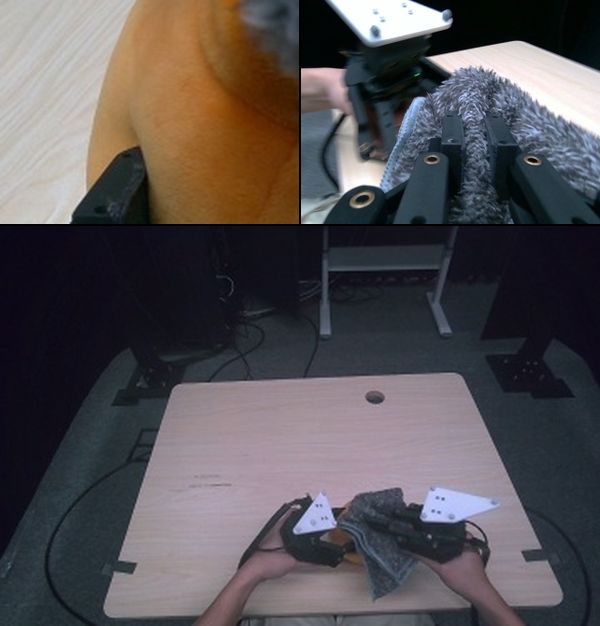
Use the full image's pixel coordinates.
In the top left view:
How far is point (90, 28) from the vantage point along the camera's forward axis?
0.345 m

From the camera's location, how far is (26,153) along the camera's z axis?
0.251 metres

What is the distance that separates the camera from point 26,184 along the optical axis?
0.233 meters

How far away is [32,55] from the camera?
32.9 centimetres

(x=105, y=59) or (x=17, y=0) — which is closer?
(x=105, y=59)

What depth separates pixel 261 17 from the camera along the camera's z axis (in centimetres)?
6.4

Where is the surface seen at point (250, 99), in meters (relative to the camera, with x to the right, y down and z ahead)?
(0.018, -0.002, 0.068)

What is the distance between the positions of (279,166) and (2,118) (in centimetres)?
24.1

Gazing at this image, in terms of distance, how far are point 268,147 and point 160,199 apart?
25mm

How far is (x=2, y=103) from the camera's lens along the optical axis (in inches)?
11.49

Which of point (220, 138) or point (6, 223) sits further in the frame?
point (6, 223)

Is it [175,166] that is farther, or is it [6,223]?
[6,223]

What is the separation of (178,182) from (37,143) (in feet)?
0.631

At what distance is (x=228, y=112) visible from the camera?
7.0 centimetres

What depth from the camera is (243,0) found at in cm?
6.6

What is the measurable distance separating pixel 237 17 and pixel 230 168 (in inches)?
1.04

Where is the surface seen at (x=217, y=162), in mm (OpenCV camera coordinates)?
(12, 9, 72)
